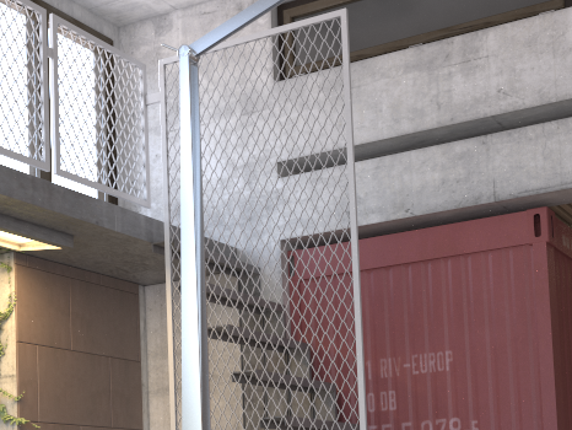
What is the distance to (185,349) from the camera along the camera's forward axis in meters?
3.16

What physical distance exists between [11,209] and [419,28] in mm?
3018

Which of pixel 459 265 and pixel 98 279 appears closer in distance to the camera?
pixel 459 265

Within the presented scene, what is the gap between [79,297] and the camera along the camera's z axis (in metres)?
7.55

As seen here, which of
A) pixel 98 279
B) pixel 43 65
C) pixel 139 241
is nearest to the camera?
pixel 43 65

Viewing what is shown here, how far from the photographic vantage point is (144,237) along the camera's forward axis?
22.8ft

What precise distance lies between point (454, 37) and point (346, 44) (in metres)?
1.10

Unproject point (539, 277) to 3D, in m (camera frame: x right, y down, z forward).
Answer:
(1.59, 0.38, 6.73)

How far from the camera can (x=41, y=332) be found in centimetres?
717

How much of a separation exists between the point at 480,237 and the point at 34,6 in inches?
117

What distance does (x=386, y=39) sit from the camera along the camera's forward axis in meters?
7.70

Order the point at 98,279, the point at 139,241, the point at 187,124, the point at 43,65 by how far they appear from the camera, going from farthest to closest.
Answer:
the point at 98,279 → the point at 139,241 → the point at 43,65 → the point at 187,124

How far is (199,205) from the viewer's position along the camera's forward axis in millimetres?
3314

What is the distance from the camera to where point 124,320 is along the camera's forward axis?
792cm

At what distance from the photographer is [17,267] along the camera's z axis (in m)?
7.12

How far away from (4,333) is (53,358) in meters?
0.36

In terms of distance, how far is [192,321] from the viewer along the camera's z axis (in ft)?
10.4

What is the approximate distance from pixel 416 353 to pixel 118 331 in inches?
86.3

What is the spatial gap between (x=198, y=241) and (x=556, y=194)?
4.01 meters

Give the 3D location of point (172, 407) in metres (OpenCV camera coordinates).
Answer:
(-0.70, 1.18, 6.63)

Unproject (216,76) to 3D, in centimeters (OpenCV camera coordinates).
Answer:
(-49, -97, 827)

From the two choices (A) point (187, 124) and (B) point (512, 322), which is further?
(B) point (512, 322)

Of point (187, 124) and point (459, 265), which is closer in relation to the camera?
point (187, 124)
